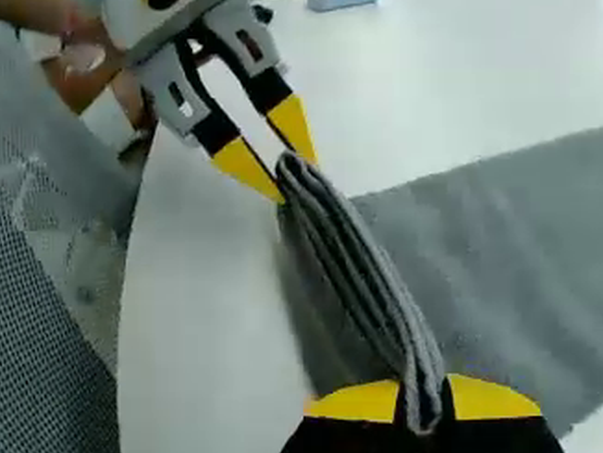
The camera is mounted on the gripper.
For the point at [230, 381] versus the point at [322, 76], the deeper object is the point at [322, 76].
In camera coordinates, the point at [185, 232] has a depth of 28.1 cm.
In this image, the depth of the point at [559, 315] is roughly 18.0 cm.
The point at [322, 76] and the point at [309, 219] sit about 25.4 cm from each other.
The distance between the camera and the point at [128, 259] comes out to 27.4 cm.
Seen from the camera, the point at [309, 219] lies at a depth of 20.3 cm.
From where the picture was taken, the point at [80, 198] is about 27.3 cm away.
